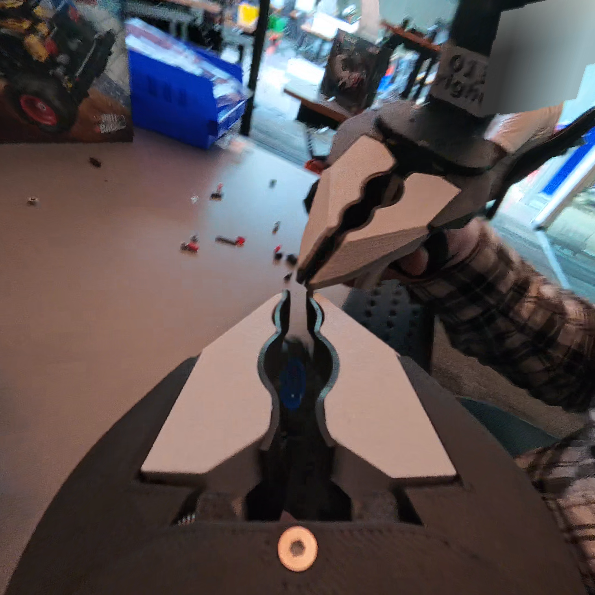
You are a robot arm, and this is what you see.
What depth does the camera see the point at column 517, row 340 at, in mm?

293 mm

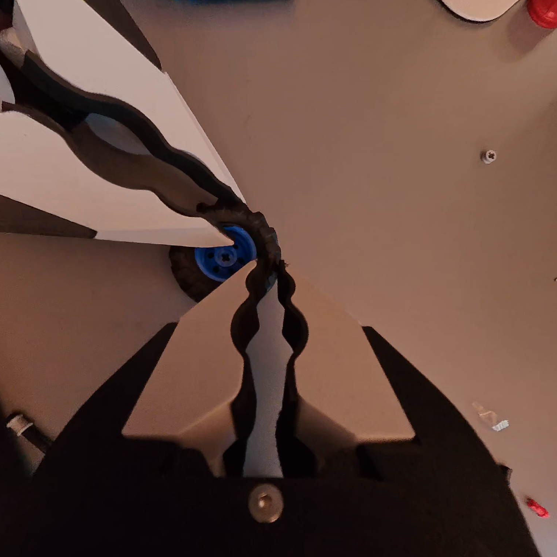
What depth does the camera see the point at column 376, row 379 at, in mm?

76 mm

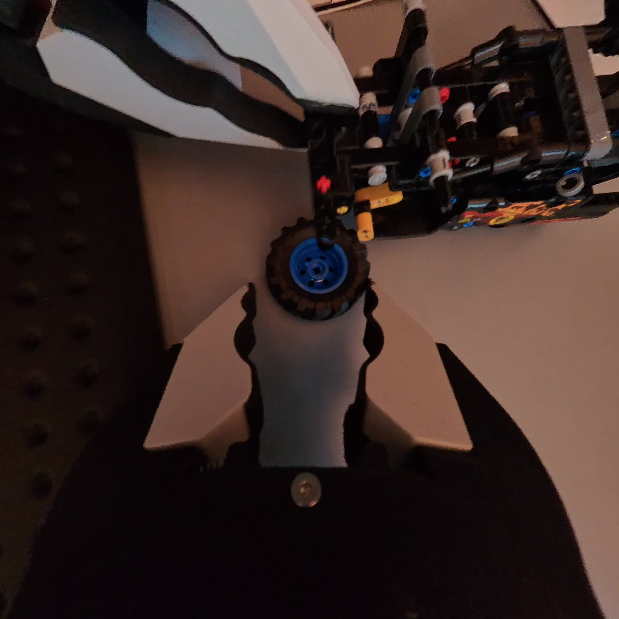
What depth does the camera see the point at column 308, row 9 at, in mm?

79 mm

